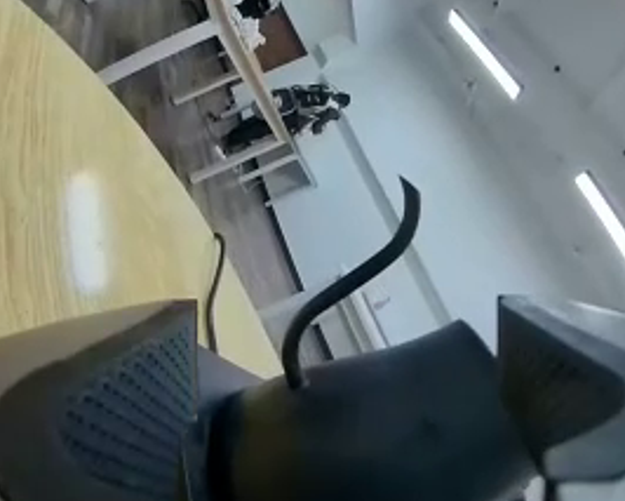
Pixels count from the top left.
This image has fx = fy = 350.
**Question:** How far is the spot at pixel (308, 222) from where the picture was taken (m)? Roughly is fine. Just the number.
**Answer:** 4.73

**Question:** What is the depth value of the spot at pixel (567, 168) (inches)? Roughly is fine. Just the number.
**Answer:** 152

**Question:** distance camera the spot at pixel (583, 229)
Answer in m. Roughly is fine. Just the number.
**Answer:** 3.95

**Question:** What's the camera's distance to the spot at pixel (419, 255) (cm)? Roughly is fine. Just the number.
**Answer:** 441

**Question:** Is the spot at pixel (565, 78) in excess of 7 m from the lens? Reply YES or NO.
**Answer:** NO.

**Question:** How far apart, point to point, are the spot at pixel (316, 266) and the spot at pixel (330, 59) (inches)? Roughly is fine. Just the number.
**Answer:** 121

